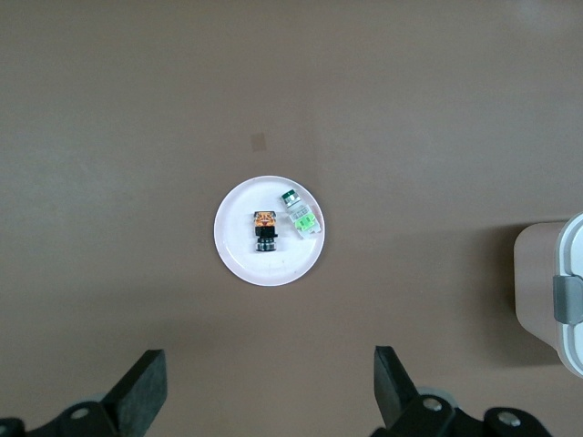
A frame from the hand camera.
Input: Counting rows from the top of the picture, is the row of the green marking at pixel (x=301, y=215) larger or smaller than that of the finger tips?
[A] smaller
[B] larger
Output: A
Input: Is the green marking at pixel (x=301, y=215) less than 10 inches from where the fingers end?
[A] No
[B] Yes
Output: A
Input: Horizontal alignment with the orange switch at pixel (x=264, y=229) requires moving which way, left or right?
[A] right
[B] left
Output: B
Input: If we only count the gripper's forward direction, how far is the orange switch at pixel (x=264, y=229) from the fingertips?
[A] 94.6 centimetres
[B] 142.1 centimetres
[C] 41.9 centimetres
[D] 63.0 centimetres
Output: C
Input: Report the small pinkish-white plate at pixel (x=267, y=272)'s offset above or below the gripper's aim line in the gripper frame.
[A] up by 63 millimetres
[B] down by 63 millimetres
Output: B
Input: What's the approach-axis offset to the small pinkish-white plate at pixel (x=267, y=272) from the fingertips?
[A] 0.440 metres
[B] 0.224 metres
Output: A
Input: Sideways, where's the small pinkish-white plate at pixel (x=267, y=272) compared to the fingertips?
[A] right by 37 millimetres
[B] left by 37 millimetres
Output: B
